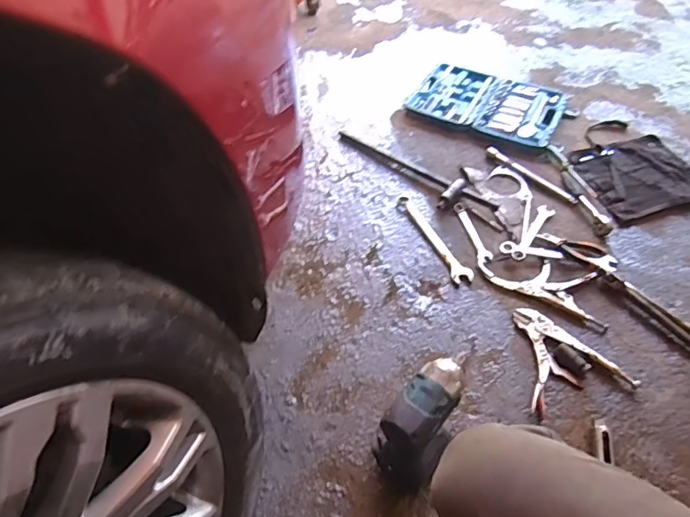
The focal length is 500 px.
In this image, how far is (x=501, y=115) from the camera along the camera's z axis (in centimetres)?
130.1

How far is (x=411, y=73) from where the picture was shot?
4.994ft

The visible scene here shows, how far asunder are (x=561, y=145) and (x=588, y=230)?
0.305 metres

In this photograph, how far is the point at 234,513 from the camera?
1.755 ft

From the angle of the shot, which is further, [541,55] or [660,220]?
[541,55]

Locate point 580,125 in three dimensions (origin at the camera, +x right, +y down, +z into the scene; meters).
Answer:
(0.632, -0.359, 1.348)

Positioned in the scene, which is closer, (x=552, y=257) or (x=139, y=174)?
(x=139, y=174)

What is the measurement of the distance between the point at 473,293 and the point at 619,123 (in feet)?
2.423

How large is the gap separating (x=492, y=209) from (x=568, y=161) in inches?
10.71

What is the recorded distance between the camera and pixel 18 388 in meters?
0.279

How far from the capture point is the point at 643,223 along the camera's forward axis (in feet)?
3.624

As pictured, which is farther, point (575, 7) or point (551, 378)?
point (575, 7)

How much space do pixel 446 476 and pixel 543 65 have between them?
147.0 centimetres

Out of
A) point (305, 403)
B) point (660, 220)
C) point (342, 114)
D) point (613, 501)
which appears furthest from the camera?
point (342, 114)

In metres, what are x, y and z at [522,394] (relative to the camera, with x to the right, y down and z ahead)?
(0.300, 0.231, 0.850)

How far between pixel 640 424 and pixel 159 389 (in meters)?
0.770

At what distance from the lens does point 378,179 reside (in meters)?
1.211

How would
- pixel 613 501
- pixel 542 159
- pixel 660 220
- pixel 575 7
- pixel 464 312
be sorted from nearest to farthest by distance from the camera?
pixel 613 501
pixel 464 312
pixel 660 220
pixel 542 159
pixel 575 7

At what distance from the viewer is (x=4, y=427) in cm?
28.8

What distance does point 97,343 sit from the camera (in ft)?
1.042

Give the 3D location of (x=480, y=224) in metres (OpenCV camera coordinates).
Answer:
(0.300, -0.076, 1.111)

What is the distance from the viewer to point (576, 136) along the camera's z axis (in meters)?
1.314

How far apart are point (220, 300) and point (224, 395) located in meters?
0.087
